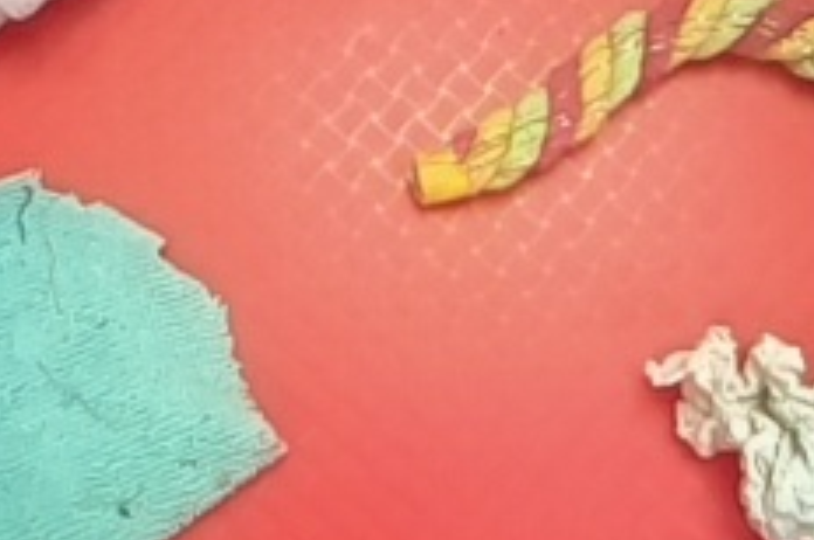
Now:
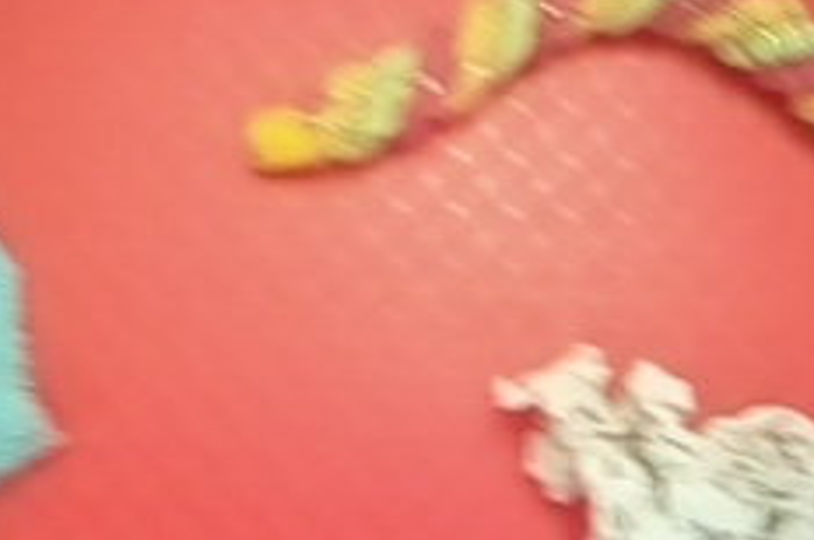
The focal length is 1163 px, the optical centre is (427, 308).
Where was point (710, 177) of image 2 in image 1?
[796, 172]
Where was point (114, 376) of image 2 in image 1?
[321, 392]
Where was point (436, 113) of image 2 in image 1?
[568, 143]
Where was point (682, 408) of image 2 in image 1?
[798, 369]
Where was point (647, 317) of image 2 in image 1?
[758, 296]
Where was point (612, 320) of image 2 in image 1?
[729, 302]
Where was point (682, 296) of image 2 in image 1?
[784, 275]
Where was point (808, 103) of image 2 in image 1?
out of view
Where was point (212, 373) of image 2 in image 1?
[403, 380]
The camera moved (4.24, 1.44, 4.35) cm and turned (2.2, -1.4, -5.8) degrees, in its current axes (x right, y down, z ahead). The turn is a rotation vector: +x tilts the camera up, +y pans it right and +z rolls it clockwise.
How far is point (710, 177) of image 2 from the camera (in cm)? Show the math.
Same point in image 1: (796, 172)
Lens distortion: small
Corrected for the turn = (796, 172) rotated by (-2.2, 1.4, 5.8) degrees = (836, 256)
Parallax in x = 836 - 710 = 126 px
Pixels from centre = 836 - 427 = 409 px
Depth = (focal length × move right - pixels from centre × move ahead) / parallax = (1163 × 4.24 - 409 × 4.35) / 126 = (4931.12 - 1779.15) / 126 = 3151.97 / 126 = 25.0 cm
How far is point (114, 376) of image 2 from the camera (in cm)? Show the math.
Same point in image 1: (321, 392)
Lens distortion: small
Corrected for the turn = (321, 392) rotated by (-2.2, 1.4, 5.8) degrees = (339, 427)
Parallax in x = 339 - 114 = 225 px
Pixels from centre = 339 - 427 = -88 px
Depth = (focal length × move right - pixels from centre × move ahead) / parallax = (1163 × 4.24 - (-88) × 4.35) / 225 = (4931.12 - (-382.8)) / 225 = 5313.92 / 225 = 23.6 cm
